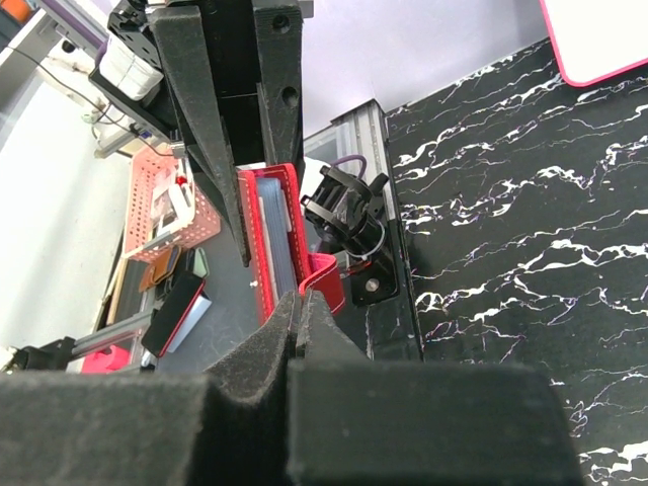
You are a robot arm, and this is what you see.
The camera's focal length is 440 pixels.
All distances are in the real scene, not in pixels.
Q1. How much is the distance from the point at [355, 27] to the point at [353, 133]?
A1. 179 mm.

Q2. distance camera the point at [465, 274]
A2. 550 mm.

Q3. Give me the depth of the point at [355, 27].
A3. 707 mm.

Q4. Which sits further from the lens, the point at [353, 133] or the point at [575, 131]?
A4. The point at [353, 133].

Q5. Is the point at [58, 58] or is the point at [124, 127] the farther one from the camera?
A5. The point at [124, 127].

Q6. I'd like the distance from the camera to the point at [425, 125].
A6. 721 mm.

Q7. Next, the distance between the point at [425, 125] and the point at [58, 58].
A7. 939 mm.

